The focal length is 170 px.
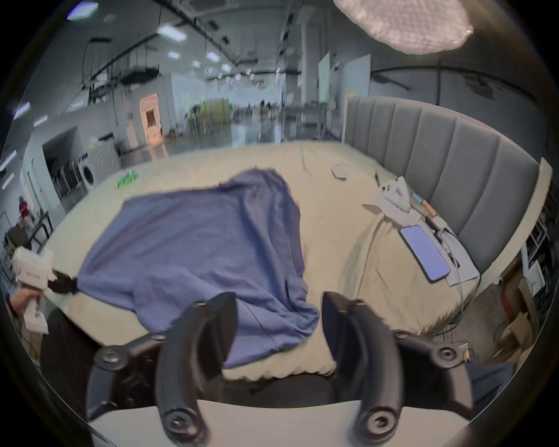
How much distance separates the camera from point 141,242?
323mm

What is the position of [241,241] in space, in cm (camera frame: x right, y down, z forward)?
(-7.9, 3.8, 33.3)

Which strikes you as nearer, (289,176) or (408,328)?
(408,328)

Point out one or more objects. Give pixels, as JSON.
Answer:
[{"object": "phone", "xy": [425, 254]}]

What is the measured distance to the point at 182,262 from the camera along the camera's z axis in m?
0.288

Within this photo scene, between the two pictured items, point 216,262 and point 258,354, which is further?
point 216,262

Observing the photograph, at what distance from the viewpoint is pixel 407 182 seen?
1.739ft

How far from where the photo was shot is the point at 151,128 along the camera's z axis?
4.841 meters

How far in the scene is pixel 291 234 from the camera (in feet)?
1.097

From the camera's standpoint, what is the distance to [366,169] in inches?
25.05

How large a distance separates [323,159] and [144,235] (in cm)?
76.2

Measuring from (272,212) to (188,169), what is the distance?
574 millimetres

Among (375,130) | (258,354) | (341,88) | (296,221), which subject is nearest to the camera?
(258,354)

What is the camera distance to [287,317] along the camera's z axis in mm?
206

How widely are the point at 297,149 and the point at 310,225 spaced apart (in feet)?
2.138

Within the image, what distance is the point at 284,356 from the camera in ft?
0.563

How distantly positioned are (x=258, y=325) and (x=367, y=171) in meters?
0.691

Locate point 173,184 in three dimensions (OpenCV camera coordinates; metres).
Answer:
(-0.431, -0.157, 0.569)
